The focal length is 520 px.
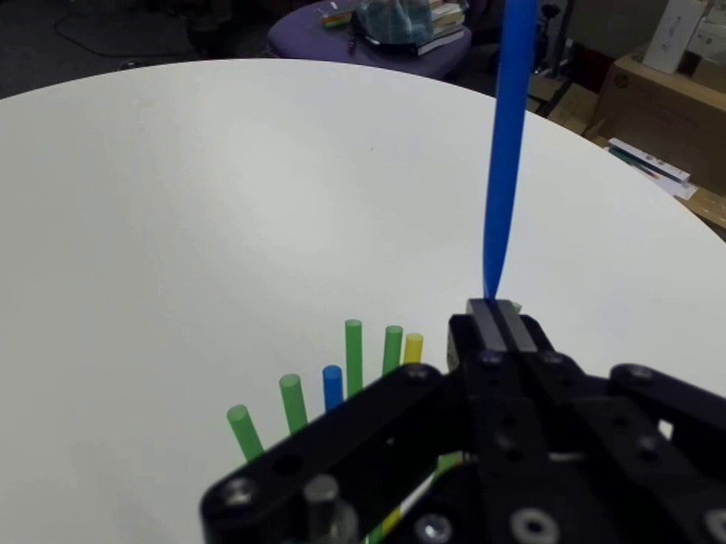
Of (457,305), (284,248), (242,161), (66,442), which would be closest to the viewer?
(66,442)

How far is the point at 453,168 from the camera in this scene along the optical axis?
2.312 feet

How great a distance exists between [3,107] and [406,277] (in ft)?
2.10

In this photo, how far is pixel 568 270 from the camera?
0.58 meters

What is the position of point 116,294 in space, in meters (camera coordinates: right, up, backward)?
(-0.252, -0.023, -0.546)

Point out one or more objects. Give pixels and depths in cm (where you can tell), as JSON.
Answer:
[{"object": "brown cardboard box", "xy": [713, 128], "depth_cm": 152.0}, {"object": "round white table", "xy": [178, 190], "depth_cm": 65.8}, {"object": "purple chair", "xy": [305, 38], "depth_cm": 137.0}, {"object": "blue straw", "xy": [507, 136]}]

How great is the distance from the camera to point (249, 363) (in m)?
0.49

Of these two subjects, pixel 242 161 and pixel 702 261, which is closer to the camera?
pixel 702 261

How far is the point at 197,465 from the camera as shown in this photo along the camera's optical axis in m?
0.43

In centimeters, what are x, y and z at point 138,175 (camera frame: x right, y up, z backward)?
(-28.4, 12.3, -67.4)

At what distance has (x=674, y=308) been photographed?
0.55 meters

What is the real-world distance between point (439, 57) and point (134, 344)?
3.635ft

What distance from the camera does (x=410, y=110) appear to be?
0.80m

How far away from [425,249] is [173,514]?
36.1cm

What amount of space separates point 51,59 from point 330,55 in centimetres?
164.3

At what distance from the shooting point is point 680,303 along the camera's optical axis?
0.55m

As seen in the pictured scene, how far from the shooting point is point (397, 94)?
2.719 ft

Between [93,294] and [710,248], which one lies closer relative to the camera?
[93,294]
